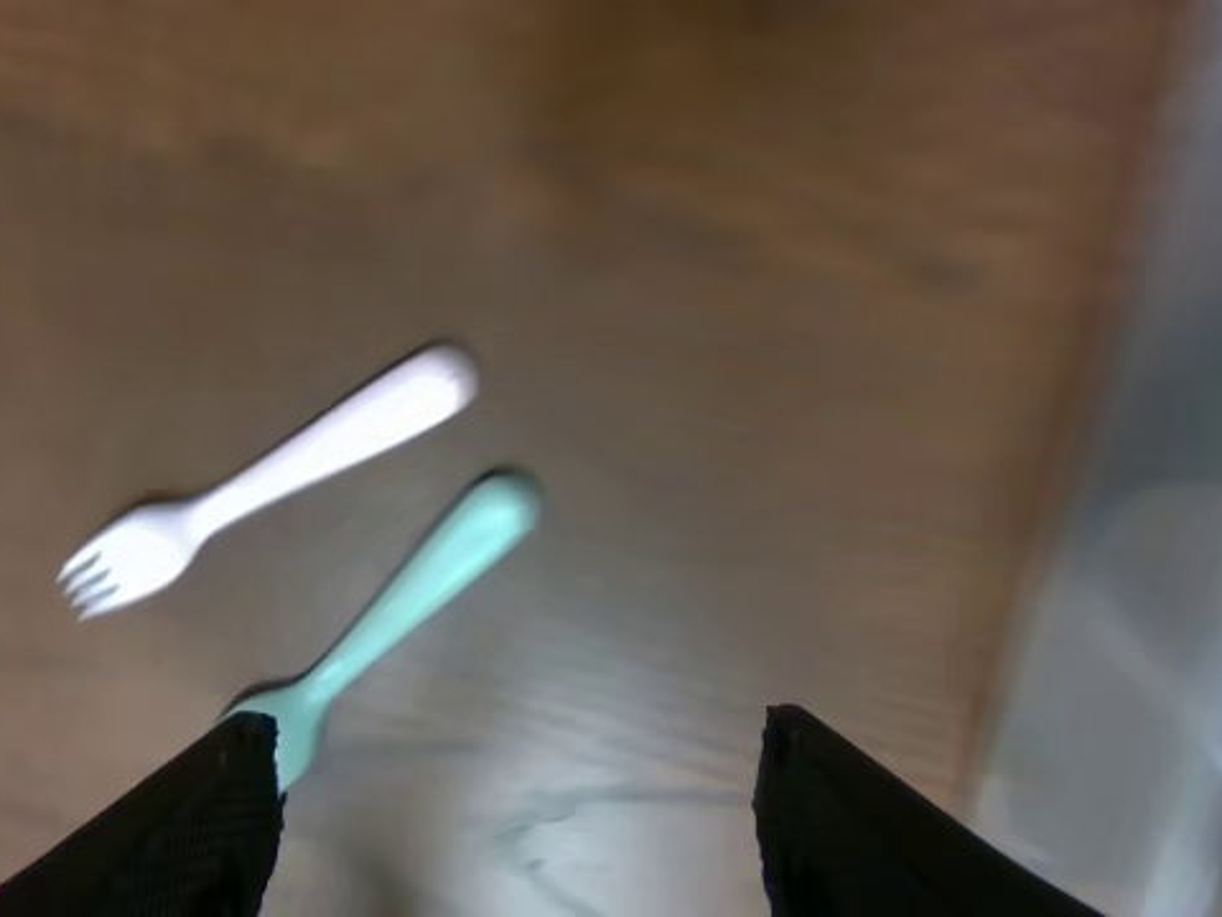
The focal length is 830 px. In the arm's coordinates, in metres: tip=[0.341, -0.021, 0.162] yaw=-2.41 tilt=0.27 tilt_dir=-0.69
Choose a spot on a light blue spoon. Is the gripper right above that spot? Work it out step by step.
Light blue spoon: at (490, 518)
Where the gripper would land: (519, 463)
Error right in the picture: about -0.009 m
Error up in the picture: about -0.017 m
Picture right, in the arm's axes = (cos(yaw), sin(yaw)) = (cos(-2.41), sin(-2.41)) = (-0.744, -0.668)
Picture up, in the arm's axes = (-sin(yaw), cos(yaw)) = (0.668, -0.744)
Move = error right * picture right + error up * picture up = -0.009 * (-0.744, -0.668) + (-0.017) * (0.668, -0.744) = (-0.005, 0.019) m
Target = tip + move = (0.341, -0.021) + (-0.005, 0.019) = (0.336, -0.002) m
Distance to move = sqrt((-0.005)^2 + 0.019^2) = 0.01965 m
Lined up (within 0.02 m)? 0.01965 < 0.02, so yes
